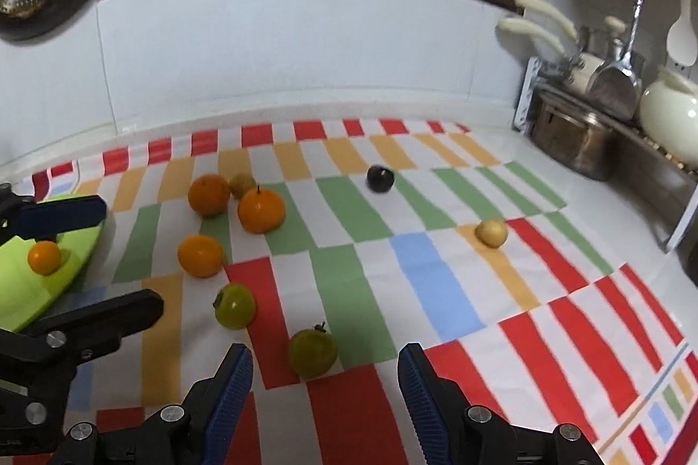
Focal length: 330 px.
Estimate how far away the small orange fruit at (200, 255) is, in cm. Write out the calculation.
Physical span: about 3.2 cm
Opposite edges: (200, 234), (200, 277)
Apparent span = 277 - 234 = 43 px
Depth = focal length * physical span / apparent span = 330 * 3.2 / 43 = 24.6 cm
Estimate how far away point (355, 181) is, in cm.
35.1
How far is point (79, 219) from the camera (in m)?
0.136
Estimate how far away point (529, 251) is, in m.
0.274
